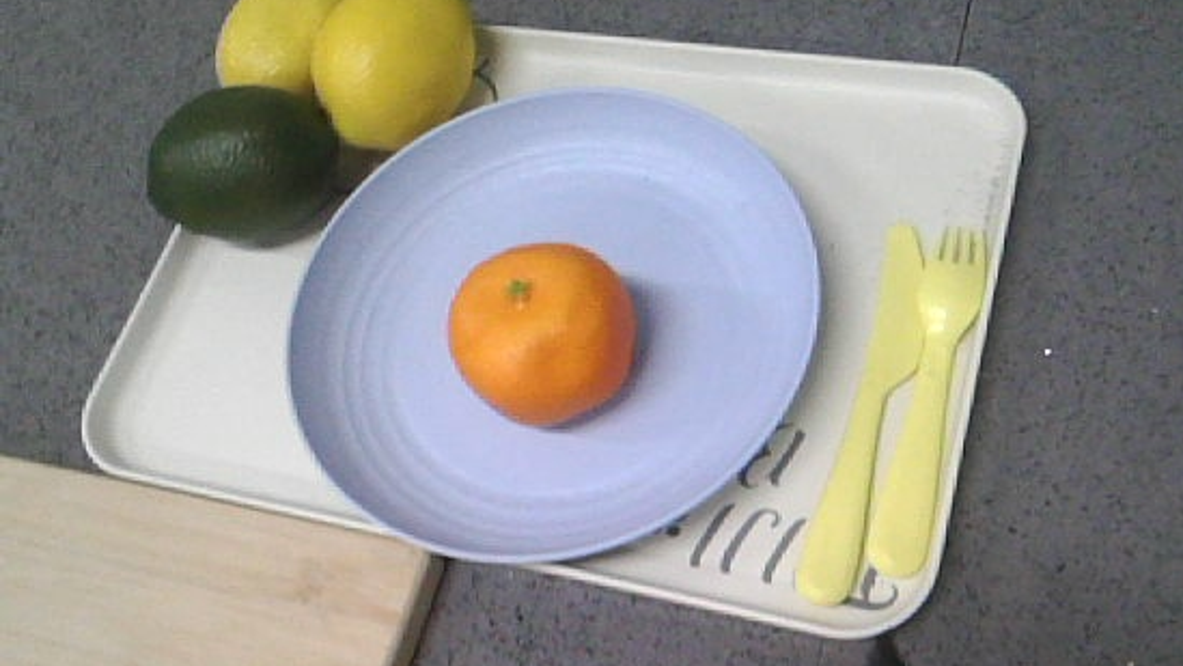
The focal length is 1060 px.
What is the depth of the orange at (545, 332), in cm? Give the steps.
Actual size: about 7.2 cm
Edge pixels: (455, 363), (631, 304)
Size in the image = sqrt((631 - 455)^2 + (363 - 304)^2) = 186 px
Distance from the camera = focal length * actual size / size in the image = 1060 * 7.2 / 186 = 41.0 cm
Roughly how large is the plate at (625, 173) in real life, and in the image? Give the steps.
Actual size: about 22.4 cm
Edge pixels: (327, 476), (779, 174)
Size in the image = sqrt((779 - 327)^2 + (476 - 174)^2) = 544 px
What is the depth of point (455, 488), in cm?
44.8
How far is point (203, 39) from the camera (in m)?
0.575
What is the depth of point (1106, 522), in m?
0.399
